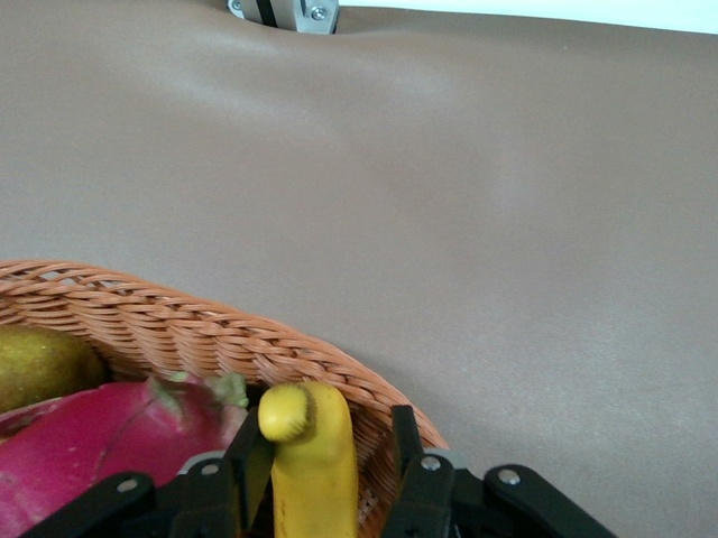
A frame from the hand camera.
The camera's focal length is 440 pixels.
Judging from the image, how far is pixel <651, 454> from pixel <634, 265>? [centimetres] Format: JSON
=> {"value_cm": 10.8}
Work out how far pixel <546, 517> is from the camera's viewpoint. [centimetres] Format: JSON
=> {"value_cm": 9.2}
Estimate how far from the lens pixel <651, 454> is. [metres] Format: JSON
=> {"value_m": 0.233}
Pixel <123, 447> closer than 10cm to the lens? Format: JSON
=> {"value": false}
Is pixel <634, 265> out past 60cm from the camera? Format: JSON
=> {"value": false}
